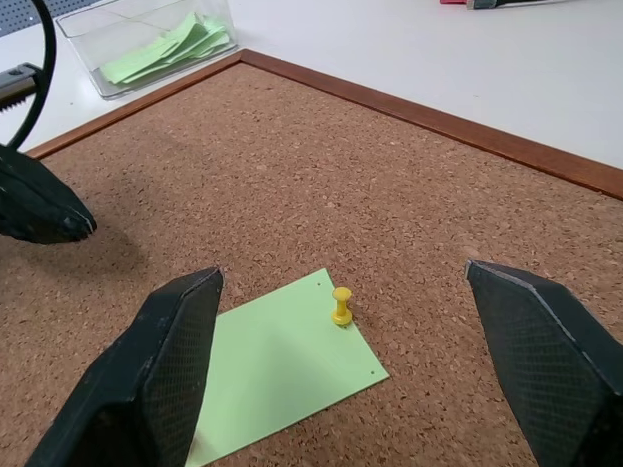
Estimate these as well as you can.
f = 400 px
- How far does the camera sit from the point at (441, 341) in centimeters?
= 13.5
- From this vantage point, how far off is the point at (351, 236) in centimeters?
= 17.5
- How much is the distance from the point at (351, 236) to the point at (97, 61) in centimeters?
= 32.5
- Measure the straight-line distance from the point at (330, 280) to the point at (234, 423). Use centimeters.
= 6.3
